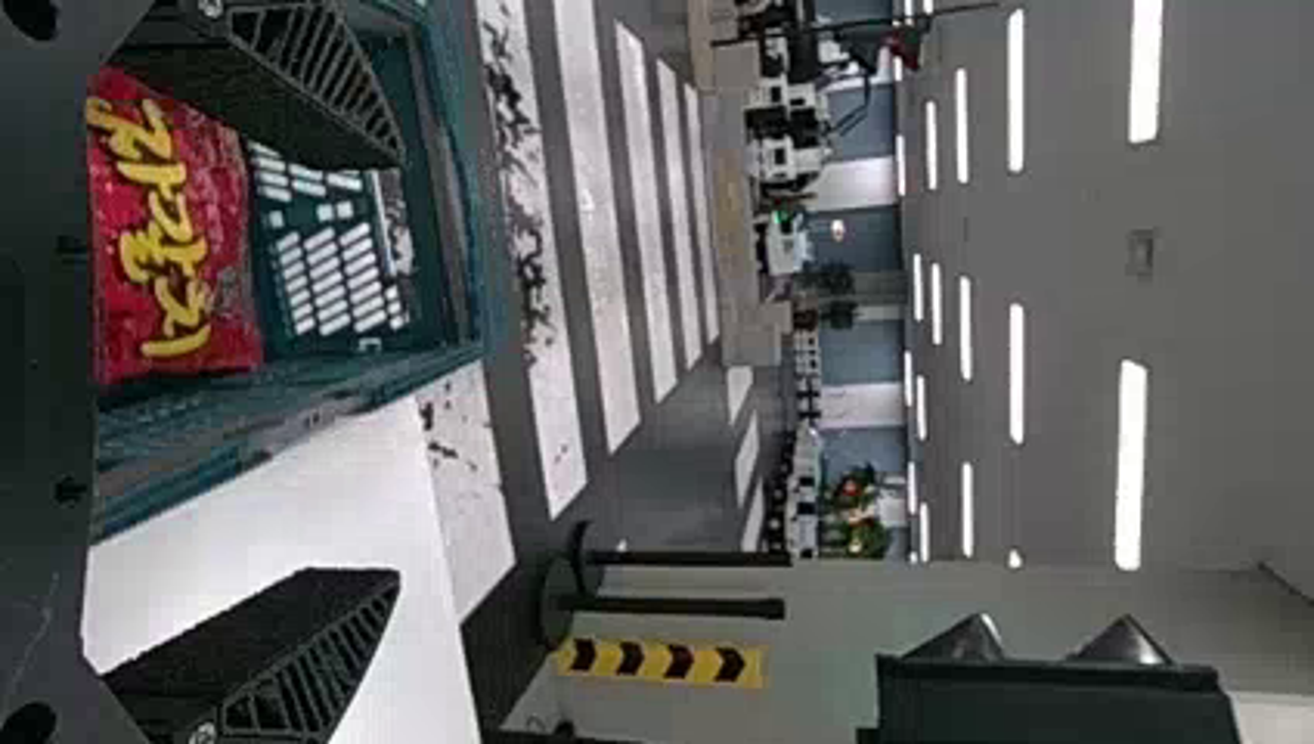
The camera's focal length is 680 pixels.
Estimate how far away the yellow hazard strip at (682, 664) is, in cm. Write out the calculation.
Physical size ~ 77.7 cm
Endpoints: (556, 658), (763, 668)
Size in pixels = sqrt((763 - 556)**2 + (668 - 658)**2) = 207 px
Depth = focal length * physical size / size in pixels = 680 * 77.7 / 207 = 255.2 cm
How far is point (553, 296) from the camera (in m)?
2.710
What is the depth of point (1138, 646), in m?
1.592
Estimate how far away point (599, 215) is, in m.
3.295
